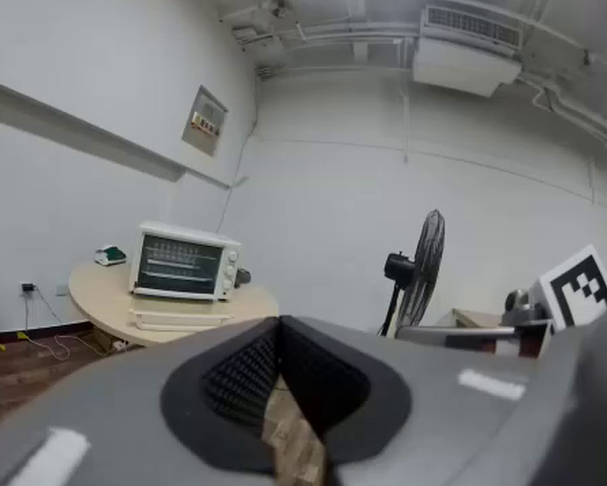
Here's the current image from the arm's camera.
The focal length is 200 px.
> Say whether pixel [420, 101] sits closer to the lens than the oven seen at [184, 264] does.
no
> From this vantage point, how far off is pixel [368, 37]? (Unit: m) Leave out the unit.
1.43
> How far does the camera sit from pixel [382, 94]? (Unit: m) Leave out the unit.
1.91
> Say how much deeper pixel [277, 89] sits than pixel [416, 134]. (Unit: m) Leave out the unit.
0.32
